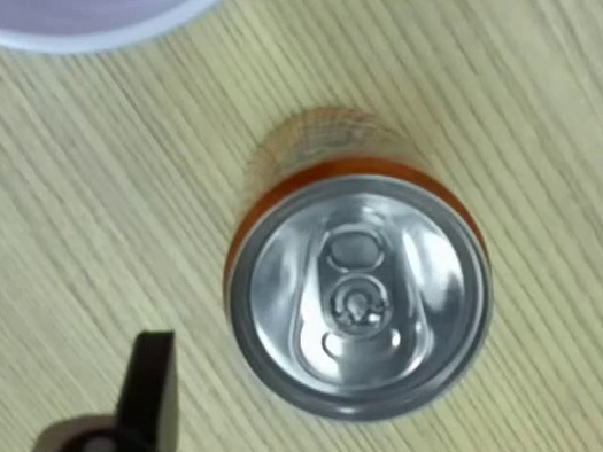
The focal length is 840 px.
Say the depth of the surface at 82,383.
28.8 centimetres from the camera.
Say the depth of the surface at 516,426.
29.2 centimetres from the camera.
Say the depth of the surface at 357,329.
17.9 centimetres from the camera.
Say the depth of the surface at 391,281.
17.7 centimetres from the camera.
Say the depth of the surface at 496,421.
29.1 centimetres from the camera.
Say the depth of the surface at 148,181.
27.1 centimetres from the camera.
